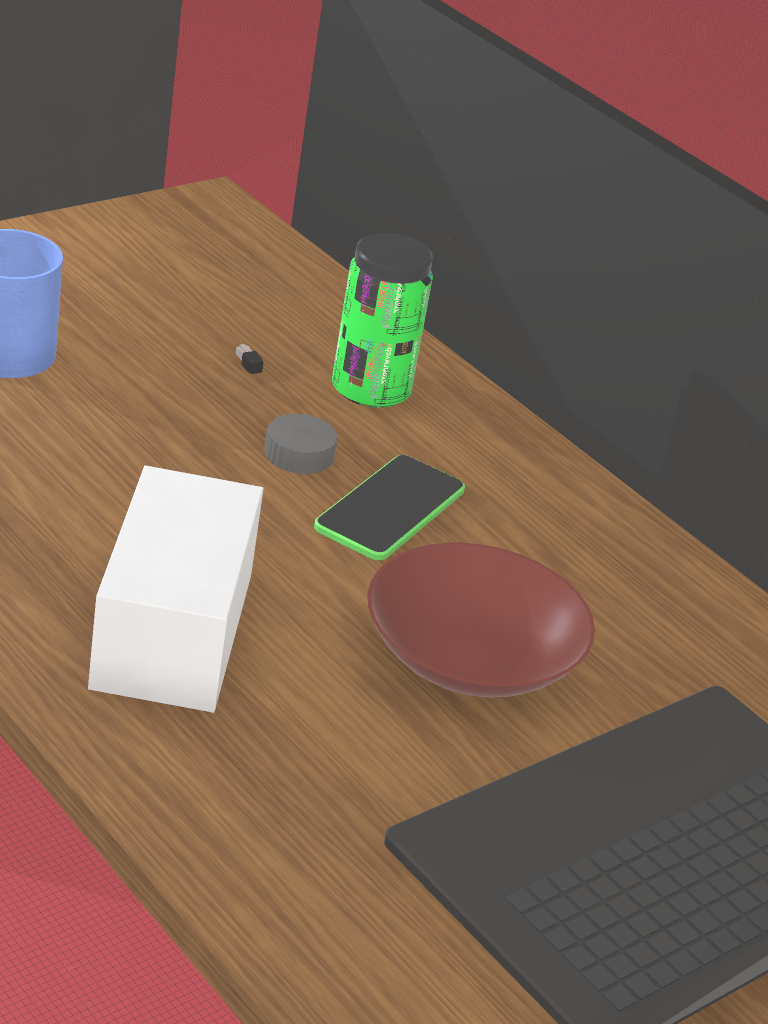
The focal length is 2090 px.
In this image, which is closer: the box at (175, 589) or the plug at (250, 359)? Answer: The box
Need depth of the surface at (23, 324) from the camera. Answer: 5.8 ft
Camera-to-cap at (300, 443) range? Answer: 5.8 ft
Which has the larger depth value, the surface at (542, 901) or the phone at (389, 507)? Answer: The phone at (389, 507)
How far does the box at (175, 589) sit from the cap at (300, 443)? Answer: 1.1 ft
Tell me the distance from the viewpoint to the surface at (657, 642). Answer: 5.4 ft
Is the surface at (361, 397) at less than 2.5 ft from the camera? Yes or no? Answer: No
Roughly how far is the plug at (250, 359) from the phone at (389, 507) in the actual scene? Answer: 0.8 ft
